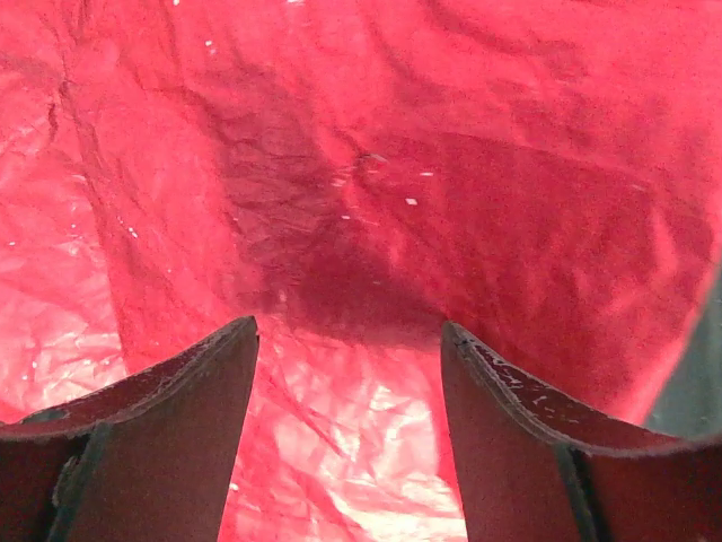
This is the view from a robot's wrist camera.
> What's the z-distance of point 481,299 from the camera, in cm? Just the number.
18.1
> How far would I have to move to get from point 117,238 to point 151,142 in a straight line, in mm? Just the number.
35
